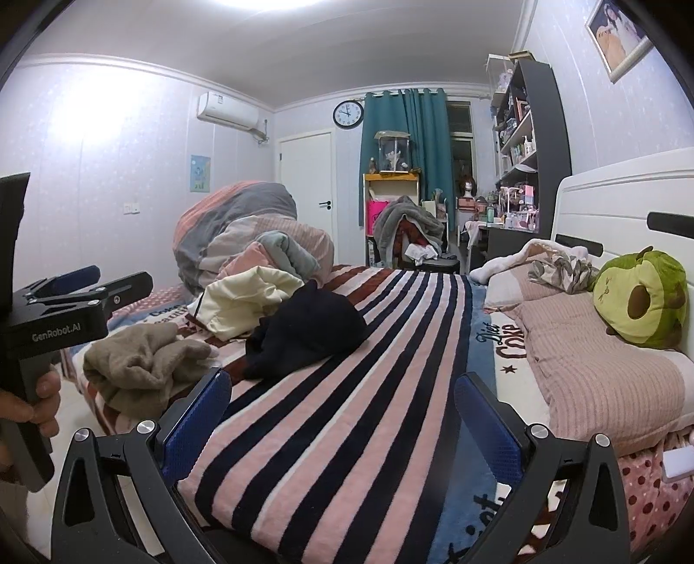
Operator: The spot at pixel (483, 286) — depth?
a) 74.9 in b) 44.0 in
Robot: b
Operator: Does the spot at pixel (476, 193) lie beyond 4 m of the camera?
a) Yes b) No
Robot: b
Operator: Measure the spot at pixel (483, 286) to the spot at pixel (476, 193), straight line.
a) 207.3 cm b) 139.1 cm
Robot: a
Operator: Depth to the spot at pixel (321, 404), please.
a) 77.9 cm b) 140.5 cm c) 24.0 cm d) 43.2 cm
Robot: d
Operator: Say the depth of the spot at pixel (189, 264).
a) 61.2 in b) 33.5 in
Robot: b
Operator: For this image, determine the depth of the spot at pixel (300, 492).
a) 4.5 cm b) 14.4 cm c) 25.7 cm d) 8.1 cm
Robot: c
